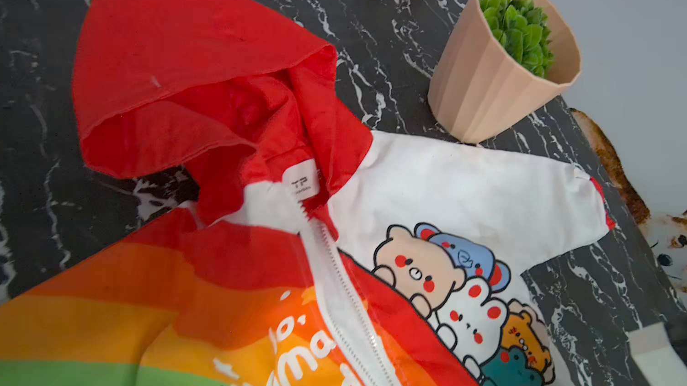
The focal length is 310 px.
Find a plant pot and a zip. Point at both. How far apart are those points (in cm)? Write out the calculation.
Plant pot: at (485, 92), depth ≈ 31.6 cm
Zip: at (363, 351), depth ≈ 26.1 cm
Gap across the image ≈ 26.1 cm
Depth gap = 31.6 - 26.1 = 5.5 cm
Total distance = sqrt(gap across the image^2 + depth gap^2) = sqrt(26.1^2 + 5.5^2) = 26.7 cm
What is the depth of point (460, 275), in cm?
31.3
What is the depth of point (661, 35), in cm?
44.5
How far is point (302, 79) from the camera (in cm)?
30.0
